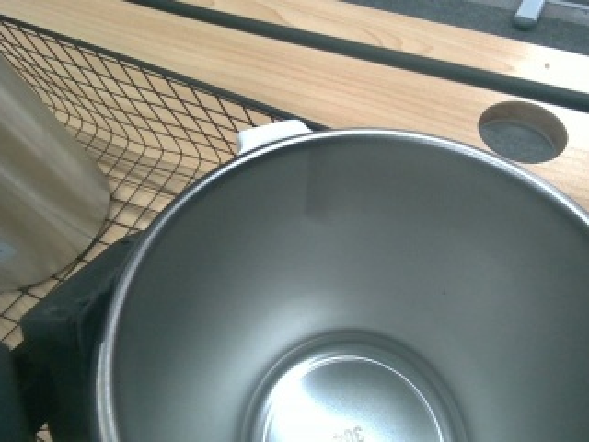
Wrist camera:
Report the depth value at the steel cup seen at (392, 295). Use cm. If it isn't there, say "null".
9.8
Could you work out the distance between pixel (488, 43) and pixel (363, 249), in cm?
25.3
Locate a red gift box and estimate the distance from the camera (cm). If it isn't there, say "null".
null
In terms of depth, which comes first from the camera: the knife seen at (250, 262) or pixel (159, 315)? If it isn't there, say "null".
null
